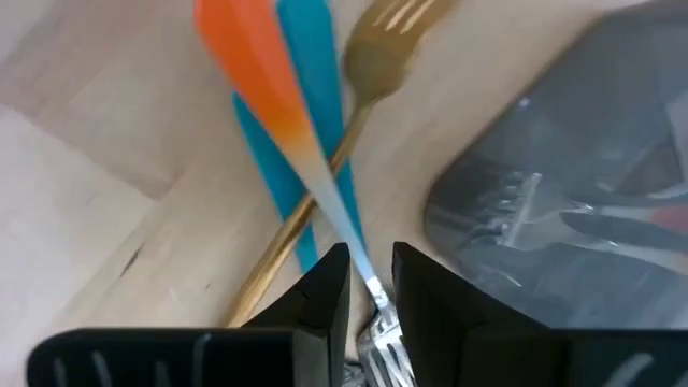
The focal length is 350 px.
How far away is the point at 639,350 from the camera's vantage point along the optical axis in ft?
0.119

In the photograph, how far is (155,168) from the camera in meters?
0.100

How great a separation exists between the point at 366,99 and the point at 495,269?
0.326 feet

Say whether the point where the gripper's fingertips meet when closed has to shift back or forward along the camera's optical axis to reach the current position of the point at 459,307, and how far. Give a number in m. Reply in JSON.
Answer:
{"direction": "back", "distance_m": 0.043}

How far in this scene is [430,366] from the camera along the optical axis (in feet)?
0.260

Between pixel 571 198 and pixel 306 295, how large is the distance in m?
0.139

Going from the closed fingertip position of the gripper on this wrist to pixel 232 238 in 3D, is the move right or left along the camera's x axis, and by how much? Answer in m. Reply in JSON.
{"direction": "left", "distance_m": 0.046}

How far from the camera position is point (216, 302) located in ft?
0.395

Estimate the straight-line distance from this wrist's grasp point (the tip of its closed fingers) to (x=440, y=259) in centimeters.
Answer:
4.9

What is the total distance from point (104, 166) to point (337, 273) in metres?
0.070

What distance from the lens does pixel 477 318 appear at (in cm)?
6.2

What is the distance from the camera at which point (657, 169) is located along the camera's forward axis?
0.163m

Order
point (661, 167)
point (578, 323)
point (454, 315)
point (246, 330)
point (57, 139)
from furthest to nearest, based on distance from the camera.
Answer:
point (578, 323) → point (661, 167) → point (57, 139) → point (454, 315) → point (246, 330)

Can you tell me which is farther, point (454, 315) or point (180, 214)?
point (180, 214)

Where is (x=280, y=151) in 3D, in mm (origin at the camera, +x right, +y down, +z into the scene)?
(-19, -13, 107)

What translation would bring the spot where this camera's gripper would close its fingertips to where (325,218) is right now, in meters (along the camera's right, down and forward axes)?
(-0.016, -0.010, 0.012)

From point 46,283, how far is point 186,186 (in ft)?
0.158

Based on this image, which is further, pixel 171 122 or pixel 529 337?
pixel 171 122

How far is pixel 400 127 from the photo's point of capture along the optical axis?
12.2 centimetres

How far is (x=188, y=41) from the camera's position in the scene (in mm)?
92

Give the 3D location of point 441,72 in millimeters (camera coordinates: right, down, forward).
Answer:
(34, -42, 120)

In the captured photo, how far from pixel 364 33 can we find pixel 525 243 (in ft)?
0.376

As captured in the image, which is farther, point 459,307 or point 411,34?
point 411,34

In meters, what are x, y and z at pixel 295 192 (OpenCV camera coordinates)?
(-0.015, -0.001, 0.114)

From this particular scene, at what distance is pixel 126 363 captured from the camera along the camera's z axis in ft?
0.117

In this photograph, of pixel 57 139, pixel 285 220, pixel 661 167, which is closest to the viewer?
pixel 57 139
